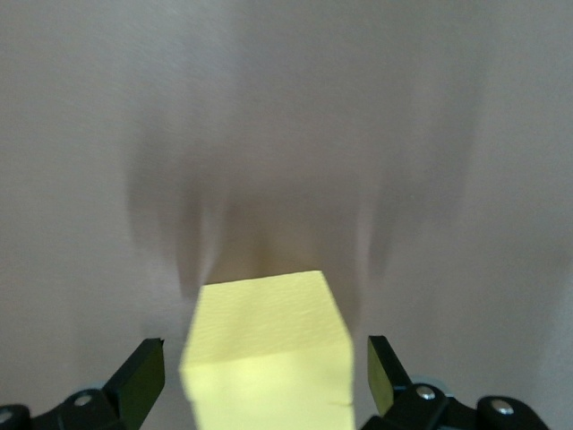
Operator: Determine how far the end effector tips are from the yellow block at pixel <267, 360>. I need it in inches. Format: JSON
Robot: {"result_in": 2.1}
